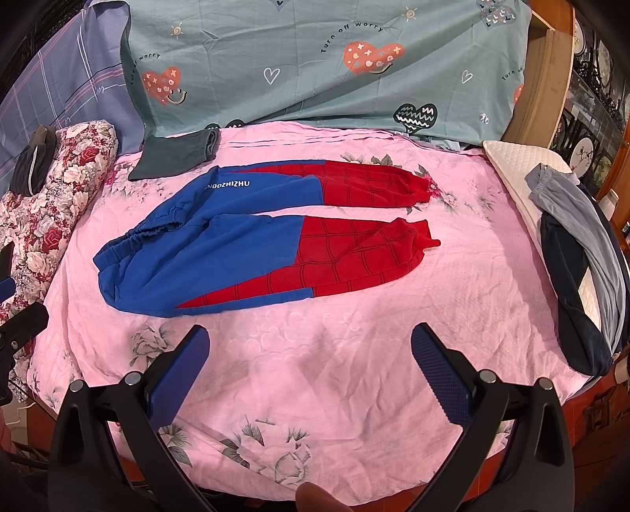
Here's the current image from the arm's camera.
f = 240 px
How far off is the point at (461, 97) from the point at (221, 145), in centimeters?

The straight-line distance between the point at (221, 145) and the point at (461, 97) is 72.4 centimeters.

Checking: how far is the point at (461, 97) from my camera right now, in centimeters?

Along the camera's viewing axis, the point at (461, 97) is 51.0 centimeters out.

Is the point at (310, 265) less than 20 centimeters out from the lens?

no

